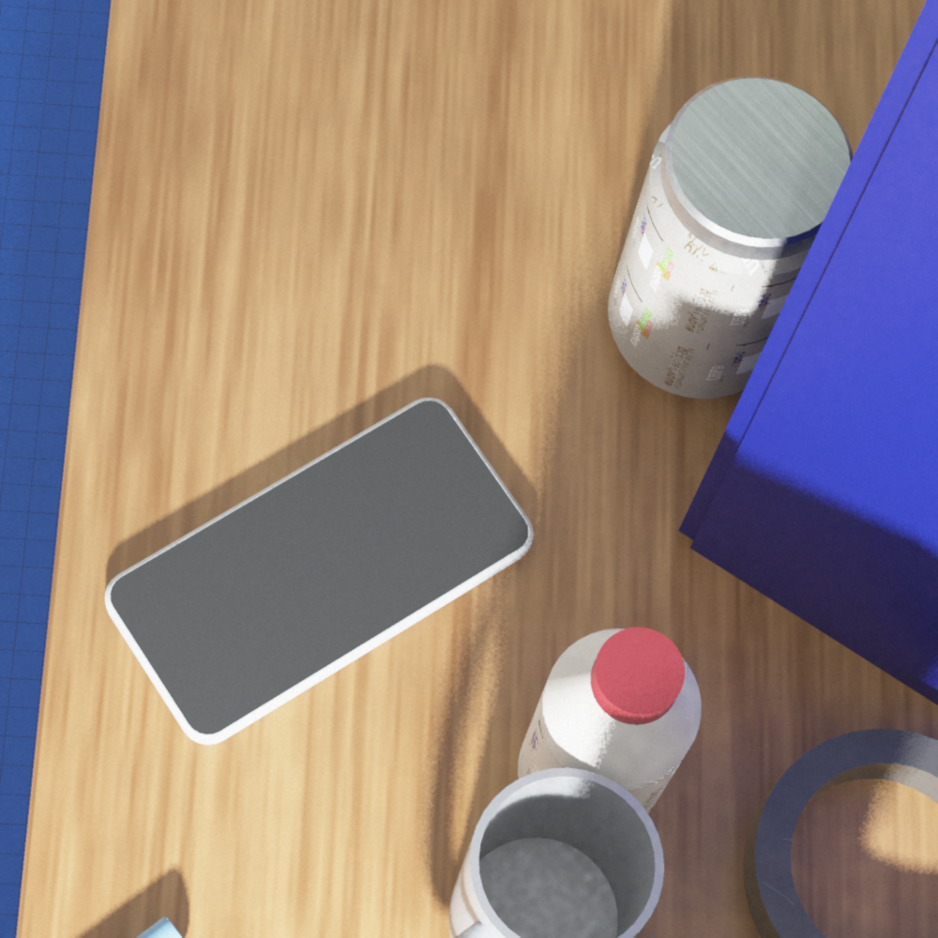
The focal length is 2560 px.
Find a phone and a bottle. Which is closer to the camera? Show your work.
Phone: pixel (317, 569), depth ≈ 98.3 cm
Bottle: pixel (616, 712), depth ≈ 84.6 cm
Compare the depths: 84.6 < 98.3
Closer to the camera: bottle
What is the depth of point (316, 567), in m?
0.983
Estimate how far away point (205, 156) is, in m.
1.051
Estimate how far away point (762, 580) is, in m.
0.992
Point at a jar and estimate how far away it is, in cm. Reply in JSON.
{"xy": [723, 232], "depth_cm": 90.1}
